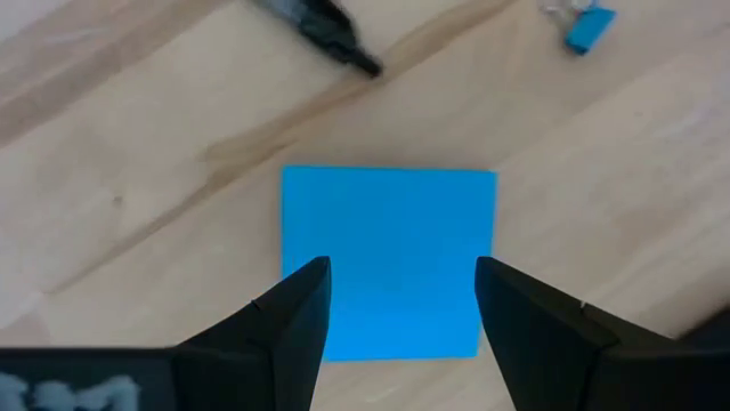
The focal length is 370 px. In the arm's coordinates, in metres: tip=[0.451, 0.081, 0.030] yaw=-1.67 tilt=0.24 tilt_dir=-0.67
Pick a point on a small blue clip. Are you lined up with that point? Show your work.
Small blue clip: at (587, 27)
Spot straight below the gripper: (386, 247)
Gap right in the image ~ 0.071 m
Gap up in the image ~ 0.077 m
Image right, in the arm's axes = (cos(yaw), sin(yaw)) = (cos(-1.67), sin(-1.67)) = (-0.099, -0.995)
Image up, in the arm's axes = (-sin(yaw), cos(yaw)) = (0.995, -0.099)
Move = gap right * image right + gap up * image up = 0.071 * (-0.099, -0.995) + 0.077 * (0.995, -0.099) = (0.070, -0.078) m
Goal = tip + move = (0.451, 0.081) + (0.070, -0.078) = (0.521, 0.003) m
Distance to move = sqrt(0.070**2 + (-0.078)**2) = 0.105 m
Lined up (within 0.02 m)? 0.105 >= 0.02, so no
